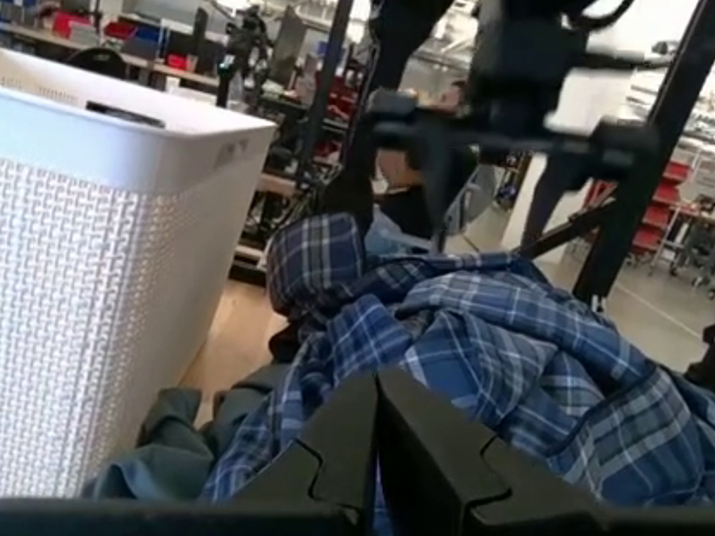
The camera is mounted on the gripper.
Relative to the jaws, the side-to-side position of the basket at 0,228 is 12.6 cm to the left.
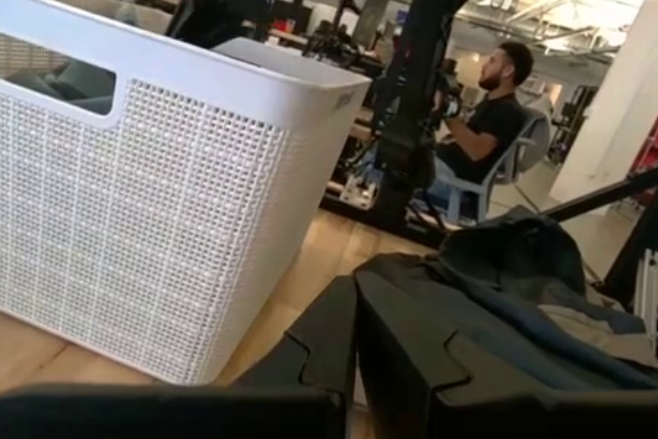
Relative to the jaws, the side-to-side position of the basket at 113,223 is 11.8 cm to the left.
